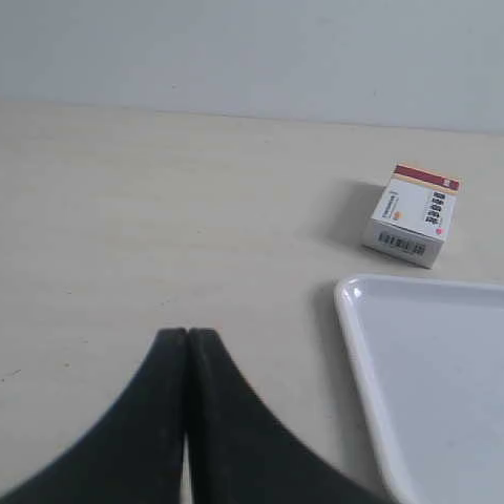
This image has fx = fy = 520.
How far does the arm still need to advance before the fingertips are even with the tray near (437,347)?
20.9 centimeters
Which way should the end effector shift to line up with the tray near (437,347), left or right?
Right
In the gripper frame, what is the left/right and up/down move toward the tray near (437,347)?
Right by 17.2 centimeters, down by 13.2 centimeters
